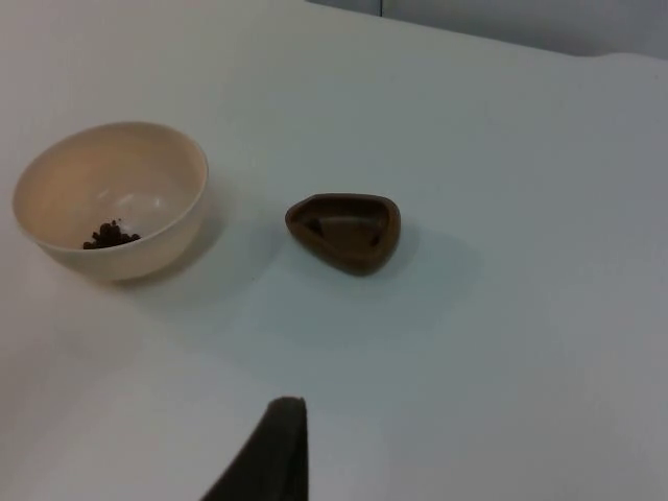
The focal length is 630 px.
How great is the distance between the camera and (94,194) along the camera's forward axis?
0.544 metres

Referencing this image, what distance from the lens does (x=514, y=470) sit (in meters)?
0.396

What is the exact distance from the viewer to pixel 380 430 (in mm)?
417

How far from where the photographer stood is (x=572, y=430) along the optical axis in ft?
1.352

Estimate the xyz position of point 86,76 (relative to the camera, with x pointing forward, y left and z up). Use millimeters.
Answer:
(701, 269, 210)

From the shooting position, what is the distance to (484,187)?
565 millimetres

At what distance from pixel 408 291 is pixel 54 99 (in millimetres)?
442

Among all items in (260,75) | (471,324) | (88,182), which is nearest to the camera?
(471,324)

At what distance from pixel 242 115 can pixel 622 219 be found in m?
0.370

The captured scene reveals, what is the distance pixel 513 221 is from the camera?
53.6cm

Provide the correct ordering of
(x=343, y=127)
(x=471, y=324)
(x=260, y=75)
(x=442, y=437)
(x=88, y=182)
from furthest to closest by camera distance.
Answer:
(x=260, y=75)
(x=343, y=127)
(x=88, y=182)
(x=471, y=324)
(x=442, y=437)

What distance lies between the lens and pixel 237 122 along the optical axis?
640 millimetres

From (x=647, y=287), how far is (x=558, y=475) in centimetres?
17.7

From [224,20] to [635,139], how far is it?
1.579ft

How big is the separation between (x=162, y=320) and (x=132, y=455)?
0.106m

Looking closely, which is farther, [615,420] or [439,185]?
[439,185]

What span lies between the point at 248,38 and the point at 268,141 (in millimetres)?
195

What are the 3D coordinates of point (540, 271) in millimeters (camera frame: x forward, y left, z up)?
(499, -162, -3)

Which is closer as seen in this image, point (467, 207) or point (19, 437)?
point (19, 437)

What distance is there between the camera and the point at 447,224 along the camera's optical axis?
53.6cm

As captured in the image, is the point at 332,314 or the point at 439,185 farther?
the point at 439,185

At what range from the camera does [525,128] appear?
61.7 centimetres

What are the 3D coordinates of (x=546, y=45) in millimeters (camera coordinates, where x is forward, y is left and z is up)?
(737, -245, 257)
